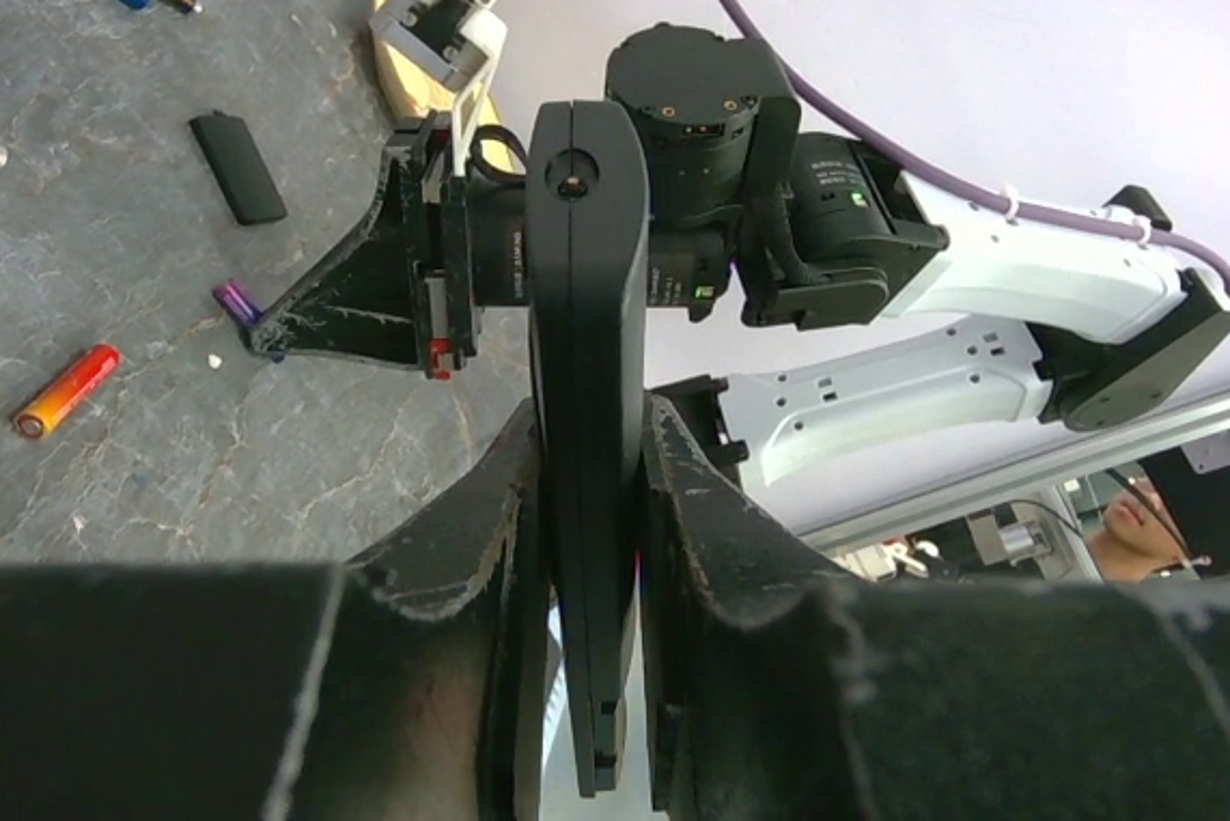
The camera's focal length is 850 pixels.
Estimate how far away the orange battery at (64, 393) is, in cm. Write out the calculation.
Real span ≈ 4.1 cm
Endpoints: (22, 434), (112, 348)
Span in the image = √((112 - 22)² + (434 - 348)²) = 124 px
Distance from the camera = focal length × real span / span in the image = 850 × 4.1 / 124 = 28.1 cm
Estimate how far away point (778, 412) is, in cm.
51.5
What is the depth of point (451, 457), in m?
0.512
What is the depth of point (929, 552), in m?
1.055
